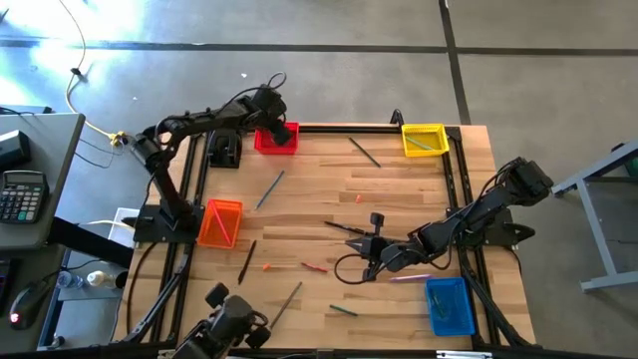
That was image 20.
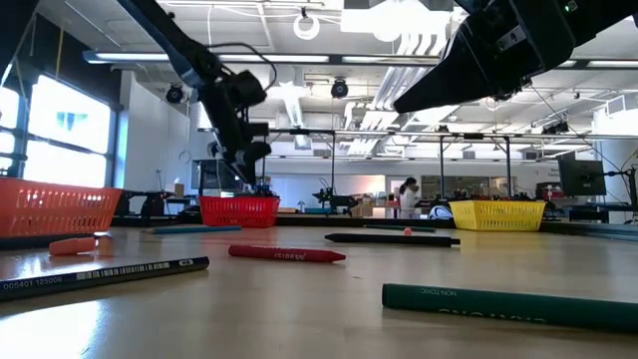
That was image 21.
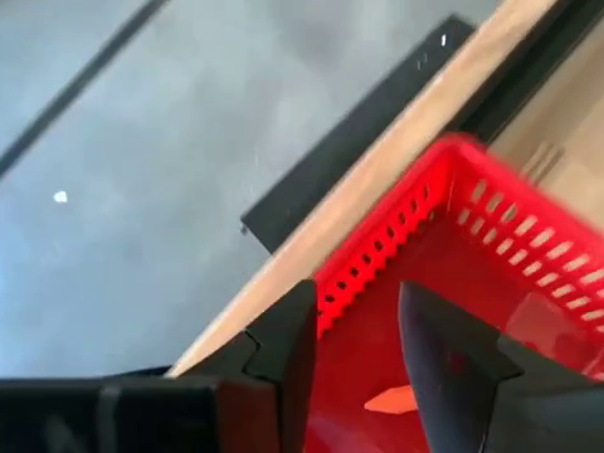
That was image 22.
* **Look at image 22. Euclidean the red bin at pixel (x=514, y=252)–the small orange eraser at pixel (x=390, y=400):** 0.083 m
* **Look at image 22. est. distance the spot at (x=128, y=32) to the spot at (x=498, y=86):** 1.337 m
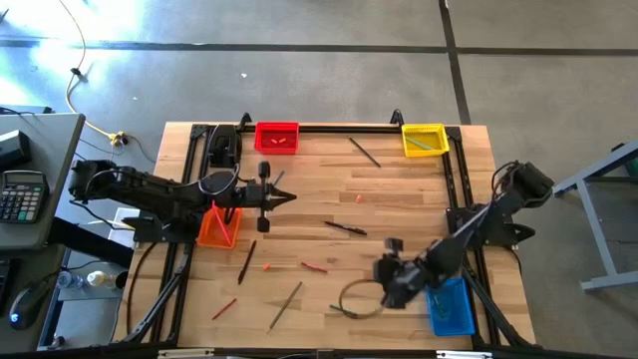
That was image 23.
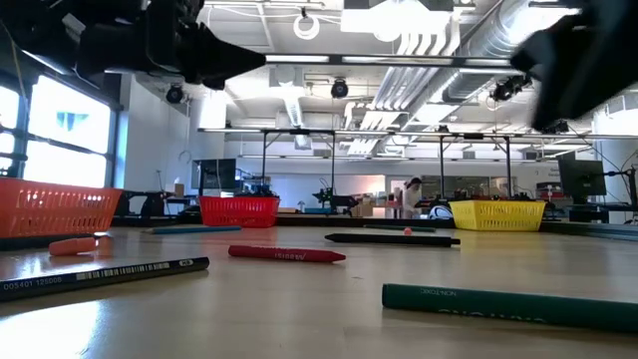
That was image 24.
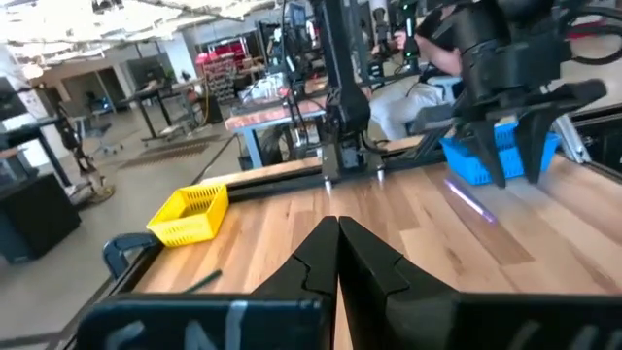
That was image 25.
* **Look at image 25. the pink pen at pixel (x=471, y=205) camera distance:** 0.478 m
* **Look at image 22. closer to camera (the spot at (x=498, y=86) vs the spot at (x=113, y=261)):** the spot at (x=498, y=86)
